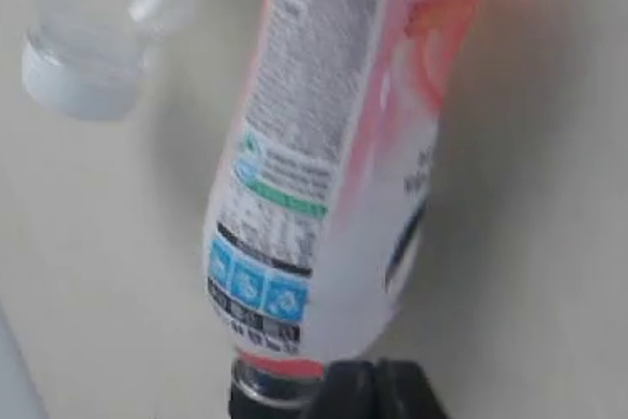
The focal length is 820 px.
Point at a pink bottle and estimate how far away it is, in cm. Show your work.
Location: (327, 155)
Opposite edges: (238, 117), (435, 150)
Span in the image = √((435 − 238)² + (150 − 117)²) = 200 px
True span ≈ 5.7 cm
Distance from the camera = focal length × true span / span in the image = 820 × 5.7 / 200 = 23.4 cm
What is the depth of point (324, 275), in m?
0.232
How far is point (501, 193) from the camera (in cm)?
26.4
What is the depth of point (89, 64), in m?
0.279
